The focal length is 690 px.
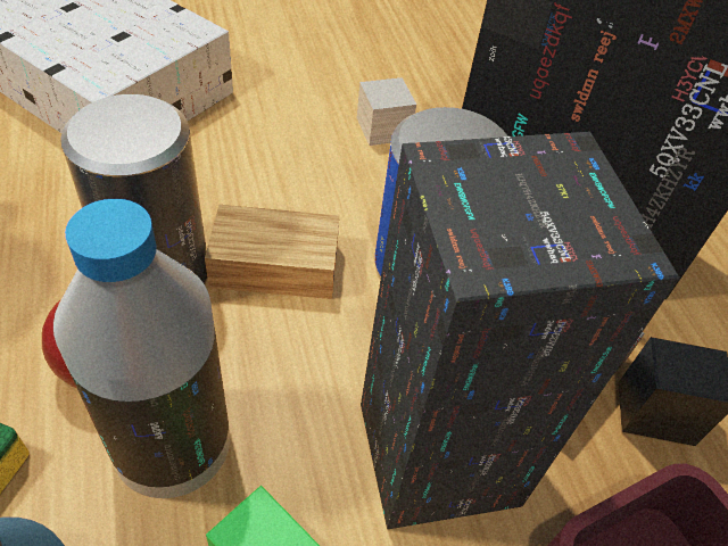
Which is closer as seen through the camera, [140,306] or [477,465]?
[140,306]

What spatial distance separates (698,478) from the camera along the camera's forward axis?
1.131 ft

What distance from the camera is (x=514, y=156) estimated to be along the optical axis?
0.26m

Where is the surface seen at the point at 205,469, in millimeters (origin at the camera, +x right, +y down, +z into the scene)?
(-83, 102, 359)

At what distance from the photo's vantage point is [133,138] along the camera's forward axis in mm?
361

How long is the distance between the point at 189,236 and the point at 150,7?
0.830 feet

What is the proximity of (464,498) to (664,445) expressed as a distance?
14.1 centimetres

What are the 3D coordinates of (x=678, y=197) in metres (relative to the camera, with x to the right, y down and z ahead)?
(0.193, -0.047, 0.424)

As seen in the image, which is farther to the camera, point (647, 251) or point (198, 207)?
point (198, 207)

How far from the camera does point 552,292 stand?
217mm

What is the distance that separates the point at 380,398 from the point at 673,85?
236 mm

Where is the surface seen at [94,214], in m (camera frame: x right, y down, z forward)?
(-0.099, -0.022, 0.254)

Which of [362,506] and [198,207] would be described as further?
[198,207]

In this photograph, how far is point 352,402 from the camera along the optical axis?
0.41 meters

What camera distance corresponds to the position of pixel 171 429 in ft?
1.02

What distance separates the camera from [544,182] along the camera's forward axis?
9.75 inches

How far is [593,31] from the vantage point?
386 millimetres

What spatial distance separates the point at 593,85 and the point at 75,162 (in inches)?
11.52

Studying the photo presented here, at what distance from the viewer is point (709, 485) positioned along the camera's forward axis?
343 millimetres

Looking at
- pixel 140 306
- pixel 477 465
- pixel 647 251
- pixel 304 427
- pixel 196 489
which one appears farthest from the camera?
pixel 304 427

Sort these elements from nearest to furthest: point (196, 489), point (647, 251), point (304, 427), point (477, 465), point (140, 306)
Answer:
point (647, 251) < point (140, 306) < point (477, 465) < point (196, 489) < point (304, 427)

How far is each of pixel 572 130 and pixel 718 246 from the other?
0.575 ft

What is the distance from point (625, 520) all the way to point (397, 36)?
1.571 ft
